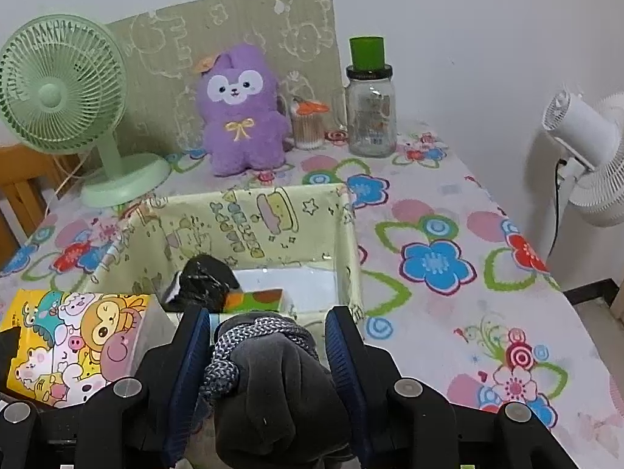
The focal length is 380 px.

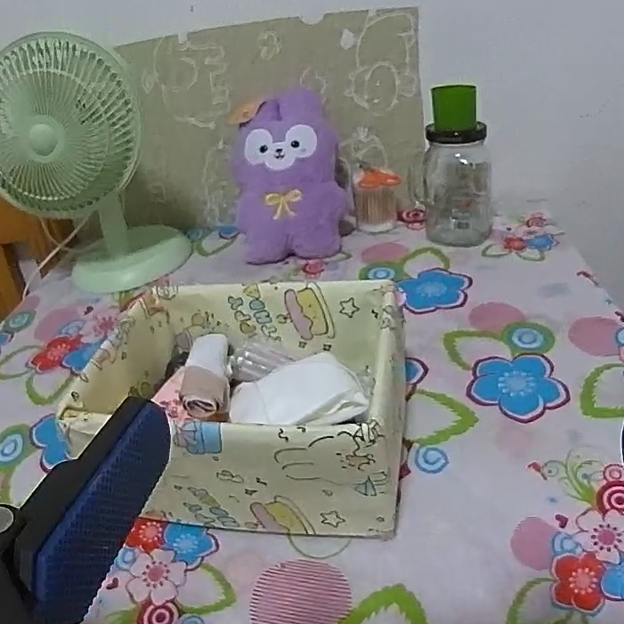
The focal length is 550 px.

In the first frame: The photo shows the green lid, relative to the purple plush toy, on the right.
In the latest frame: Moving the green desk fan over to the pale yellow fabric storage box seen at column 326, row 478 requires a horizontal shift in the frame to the right.
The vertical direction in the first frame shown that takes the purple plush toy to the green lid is up.
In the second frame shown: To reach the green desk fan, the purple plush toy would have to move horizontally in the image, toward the left.
